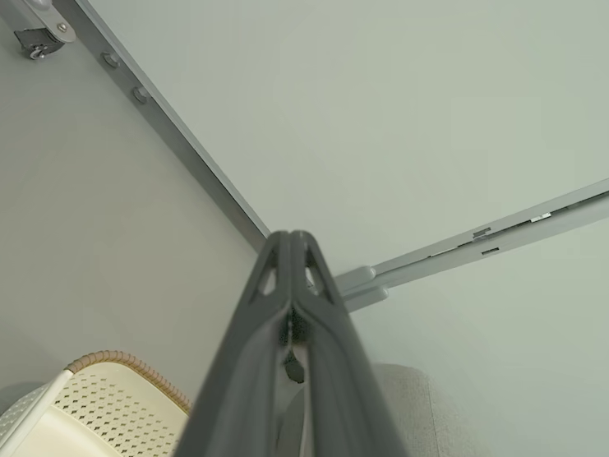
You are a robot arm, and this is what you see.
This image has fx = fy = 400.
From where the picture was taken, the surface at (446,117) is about 72 centimeters away.
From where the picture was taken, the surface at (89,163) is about 65 centimeters away.
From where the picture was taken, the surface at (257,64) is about 70 centimeters away.
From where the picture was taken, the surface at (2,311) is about 46 centimeters away.
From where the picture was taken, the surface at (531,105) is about 69 centimeters away.
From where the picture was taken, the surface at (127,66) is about 73 centimeters away.
